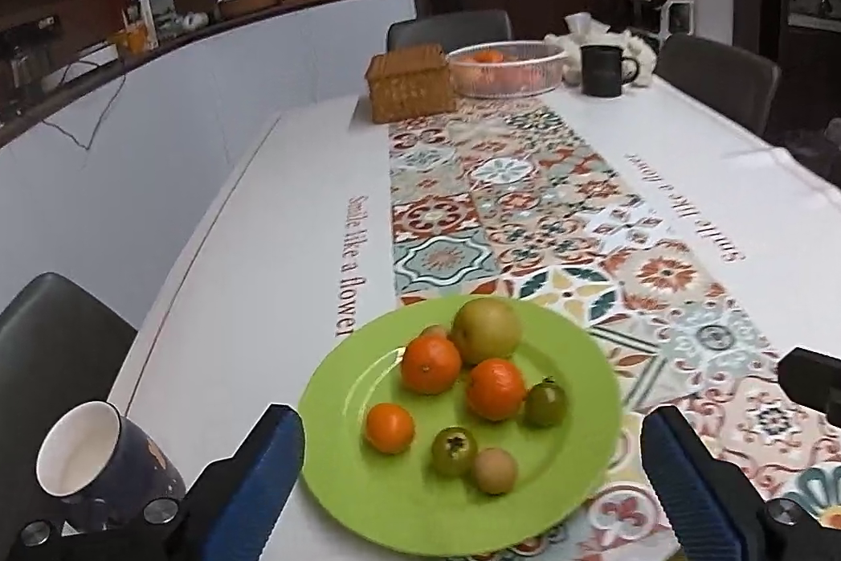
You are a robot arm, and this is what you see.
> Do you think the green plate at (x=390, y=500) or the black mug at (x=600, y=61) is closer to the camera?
The green plate.
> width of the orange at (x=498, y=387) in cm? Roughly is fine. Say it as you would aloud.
Four centimetres.
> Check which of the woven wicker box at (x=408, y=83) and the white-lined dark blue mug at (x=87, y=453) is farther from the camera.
The woven wicker box.
